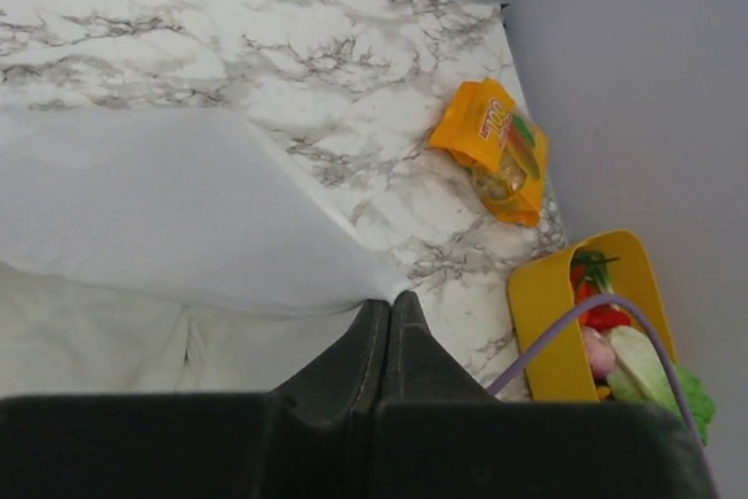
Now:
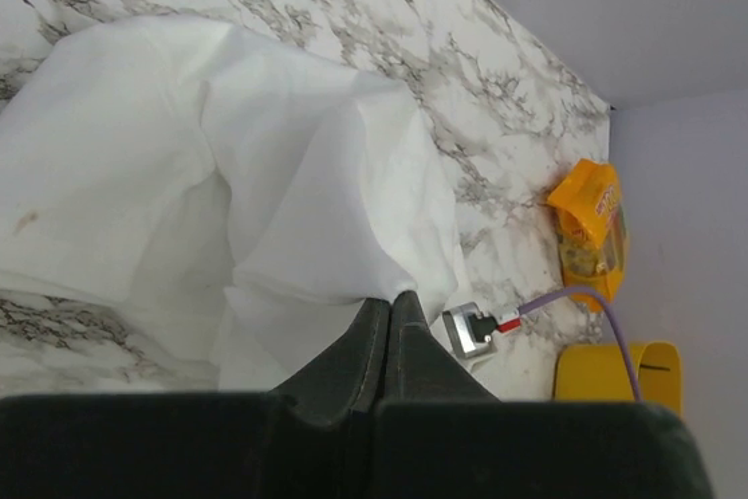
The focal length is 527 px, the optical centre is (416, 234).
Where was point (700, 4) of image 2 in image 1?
out of view
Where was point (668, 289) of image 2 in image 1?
[614, 170]
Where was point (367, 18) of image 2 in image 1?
[132, 71]
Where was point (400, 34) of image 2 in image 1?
[179, 67]
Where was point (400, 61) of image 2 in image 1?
[189, 92]
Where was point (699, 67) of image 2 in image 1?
out of view
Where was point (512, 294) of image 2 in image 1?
[422, 248]
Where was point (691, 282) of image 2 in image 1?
[633, 156]
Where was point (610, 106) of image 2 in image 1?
[499, 5]
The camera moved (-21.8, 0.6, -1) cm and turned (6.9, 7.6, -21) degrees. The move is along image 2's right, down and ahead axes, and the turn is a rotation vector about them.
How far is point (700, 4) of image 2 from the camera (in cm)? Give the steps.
In image 1: out of view, so can't triangulate
Depth ≈ 62.3 cm
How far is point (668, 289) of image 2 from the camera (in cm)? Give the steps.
In image 1: (614, 170)
Lens distortion: small
Corrected for the turn = (614, 170) rotated by (-6.9, -7.6, 21) degrees = (537, 293)
Parallax in x = 537 - 668 = -131 px
Pixels from centre = 537 - 416 = 121 px
Depth = (focal length × move right - pixels from centre × move ahead) / parallax = (527 × (-21.8) - 121 × (-1)) / (-131) = (-11488.6 - (-121)) / (-131) = -11367.6 / (-131) = 86.8 cm
